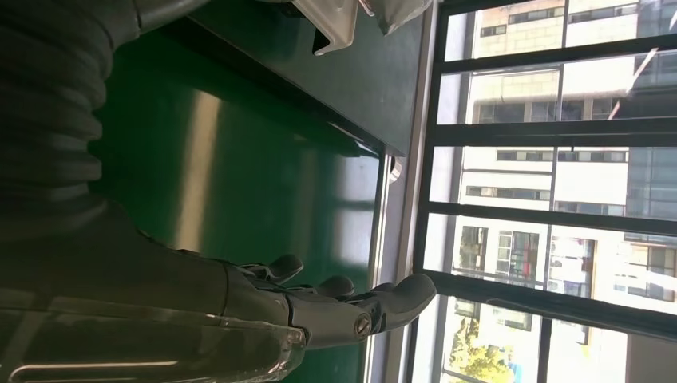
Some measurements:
How far back from the lens is point (555, 191)?
[a] 7.6 ft
[b] 3.9 ft
a
How far is point (631, 315) located from point (438, 106)?
[a] 5.7 ft
[b] 3.8 ft
a
How far does the camera sit from point (196, 225)?
[a] 3.1 ft
[b] 1.8 ft
[c] 5.3 ft
[d] 1.0 ft
d
Depth-wise, which is further back, point (494, 270) or point (631, 315)?
[a] point (631, 315)
[b] point (494, 270)
b
From this vantage point, how far off is point (438, 106)?
[a] 17.7 ft
[b] 3.9 ft
[c] 37.4 ft
[d] 8.3 ft
d
what depth is point (655, 92) at
[a] 6.9 ft
[b] 4.0 ft
a
